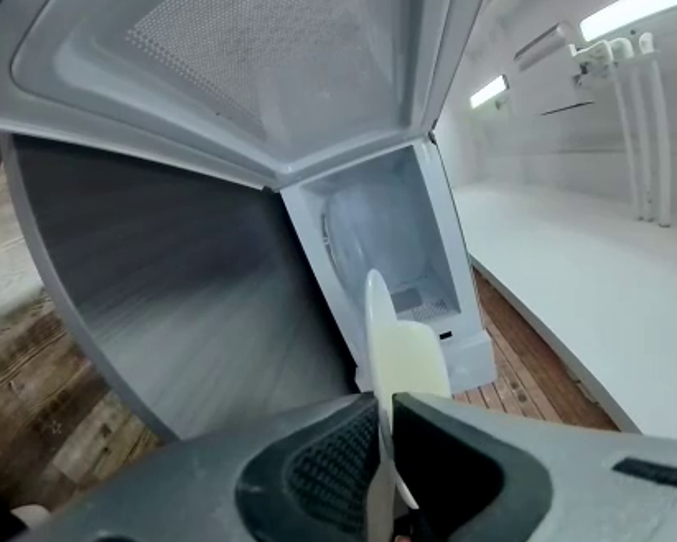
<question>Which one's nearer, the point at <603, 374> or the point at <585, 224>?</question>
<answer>The point at <603, 374> is closest.</answer>
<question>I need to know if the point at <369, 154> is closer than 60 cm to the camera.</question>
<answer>Yep</answer>
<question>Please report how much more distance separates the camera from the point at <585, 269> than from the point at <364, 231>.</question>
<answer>It's 33 cm farther away.</answer>
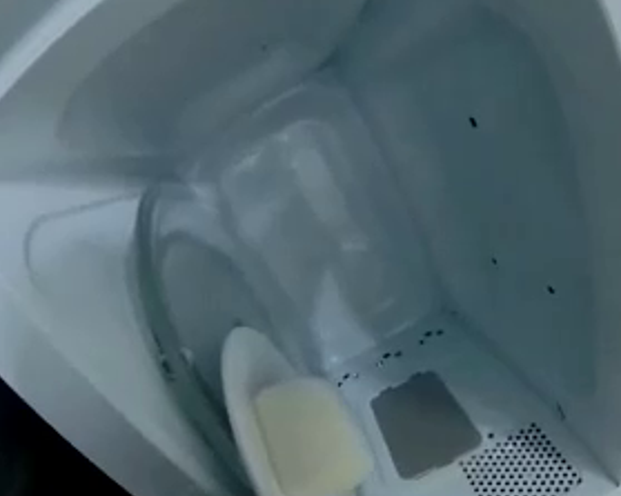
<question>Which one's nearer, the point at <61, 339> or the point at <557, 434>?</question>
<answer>The point at <61, 339> is closest.</answer>
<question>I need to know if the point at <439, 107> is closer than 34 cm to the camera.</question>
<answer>Yep</answer>
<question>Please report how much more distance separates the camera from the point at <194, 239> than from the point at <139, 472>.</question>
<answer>It's 15 cm farther away.</answer>
